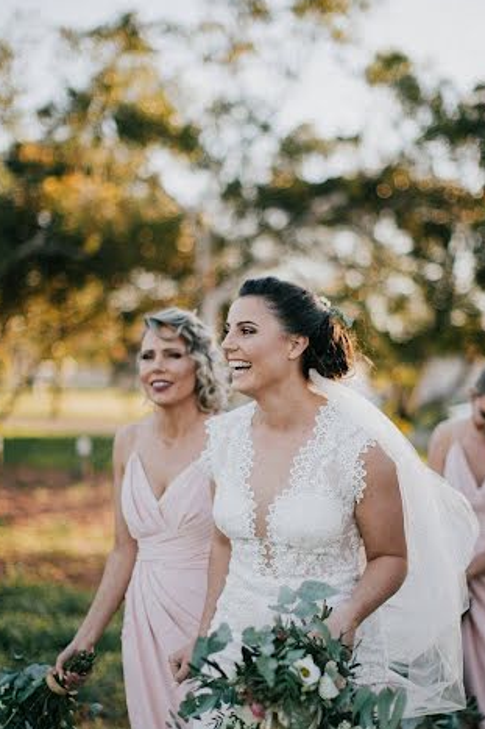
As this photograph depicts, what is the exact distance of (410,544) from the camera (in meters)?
3.13

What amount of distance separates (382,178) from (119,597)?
609 inches

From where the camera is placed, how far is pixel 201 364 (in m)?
3.98

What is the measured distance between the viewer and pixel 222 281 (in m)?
18.7

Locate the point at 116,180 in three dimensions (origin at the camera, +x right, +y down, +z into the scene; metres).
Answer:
(-2.68, -3.90, 17.58)

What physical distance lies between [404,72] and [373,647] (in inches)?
608

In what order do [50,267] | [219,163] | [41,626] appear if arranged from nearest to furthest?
[41,626] < [219,163] < [50,267]

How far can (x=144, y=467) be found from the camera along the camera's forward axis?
396 cm

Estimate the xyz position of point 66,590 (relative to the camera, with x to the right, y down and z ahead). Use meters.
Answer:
(-1.99, 2.55, 9.10)

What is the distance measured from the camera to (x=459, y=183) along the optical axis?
57.2ft

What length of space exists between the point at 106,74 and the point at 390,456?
15071 millimetres

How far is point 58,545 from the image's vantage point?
39.3ft

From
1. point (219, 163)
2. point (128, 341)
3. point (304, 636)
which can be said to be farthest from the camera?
point (128, 341)

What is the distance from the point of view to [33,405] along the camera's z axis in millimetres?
59466

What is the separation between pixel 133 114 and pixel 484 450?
13605 millimetres

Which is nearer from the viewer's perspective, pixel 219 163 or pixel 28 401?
pixel 219 163

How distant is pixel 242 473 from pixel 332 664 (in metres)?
1.01

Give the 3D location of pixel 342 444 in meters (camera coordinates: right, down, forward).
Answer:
(0.37, 0.29, 2.97)

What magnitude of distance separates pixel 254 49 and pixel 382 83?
2680mm

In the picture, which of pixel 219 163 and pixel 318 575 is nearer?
pixel 318 575

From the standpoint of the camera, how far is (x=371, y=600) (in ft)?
9.15

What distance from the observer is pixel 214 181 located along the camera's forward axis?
1740cm

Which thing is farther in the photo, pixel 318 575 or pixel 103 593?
pixel 103 593
